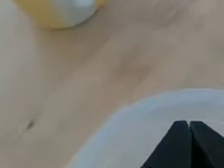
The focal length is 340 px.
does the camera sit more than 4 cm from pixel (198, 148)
Yes.

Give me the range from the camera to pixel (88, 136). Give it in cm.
21.2 cm.

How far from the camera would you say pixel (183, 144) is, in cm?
8.6 cm.

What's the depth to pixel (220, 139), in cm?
8.8 cm.

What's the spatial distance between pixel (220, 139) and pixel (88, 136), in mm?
131 mm.

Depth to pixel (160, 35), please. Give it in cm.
24.7 cm.

